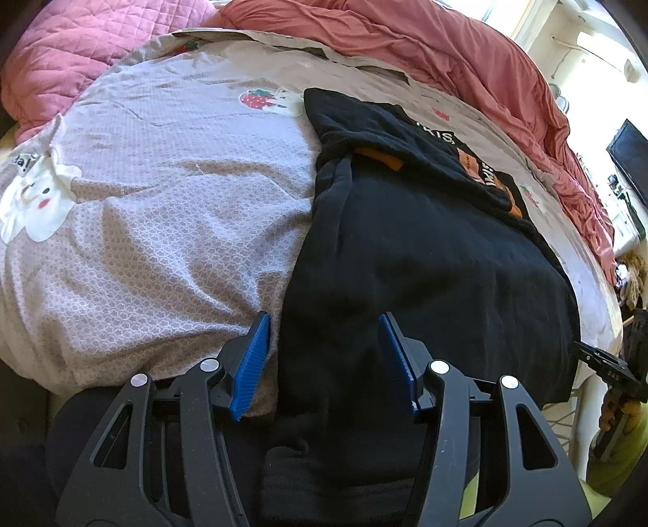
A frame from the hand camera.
<question>Are the camera and pixel column 486, row 276 separated by more than 30 centimeters? (Y/N)</question>
<answer>N.</answer>
<question>depth of pixel column 429, row 157
Use centimeters. Round it.</question>
<answer>24 centimeters.</answer>
<question>Report the depth value at pixel column 182, row 366. Use centimeters. Round it.</question>
<answer>10 centimeters.</answer>
<question>Which is closest to the camera between pixel column 430, row 330 and pixel column 196, row 339?</question>
<answer>Pixel column 196, row 339.</answer>
<question>What depth would a depth sensor at the camera report for pixel column 441, row 362? Use centimeters. Round it.</question>
<answer>7 centimeters.</answer>
